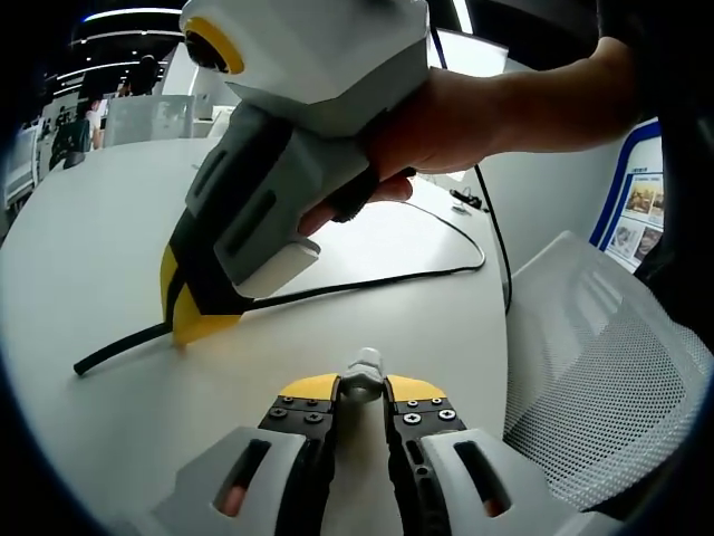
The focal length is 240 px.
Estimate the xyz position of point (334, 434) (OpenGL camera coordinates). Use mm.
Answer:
(-10, -60, -71)

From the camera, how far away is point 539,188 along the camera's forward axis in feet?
5.54

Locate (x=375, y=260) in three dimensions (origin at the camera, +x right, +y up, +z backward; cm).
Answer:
(1.7, 1.2, -27.7)

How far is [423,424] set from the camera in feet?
0.22

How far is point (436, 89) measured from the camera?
0.220 ft

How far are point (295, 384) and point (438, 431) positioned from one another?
6.4 cm

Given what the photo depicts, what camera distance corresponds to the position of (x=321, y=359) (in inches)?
5.46

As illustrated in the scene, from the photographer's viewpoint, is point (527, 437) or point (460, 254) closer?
point (527, 437)

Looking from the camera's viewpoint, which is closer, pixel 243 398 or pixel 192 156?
pixel 243 398

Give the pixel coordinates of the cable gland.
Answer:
[364, 366]

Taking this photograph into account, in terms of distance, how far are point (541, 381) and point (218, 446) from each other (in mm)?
274

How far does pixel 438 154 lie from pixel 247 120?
80 mm

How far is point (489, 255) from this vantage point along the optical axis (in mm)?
513

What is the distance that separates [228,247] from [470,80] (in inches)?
4.77

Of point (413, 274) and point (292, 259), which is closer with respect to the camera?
point (292, 259)

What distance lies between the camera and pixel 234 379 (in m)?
0.10

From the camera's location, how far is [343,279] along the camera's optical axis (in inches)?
8.76

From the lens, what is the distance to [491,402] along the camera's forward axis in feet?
0.47
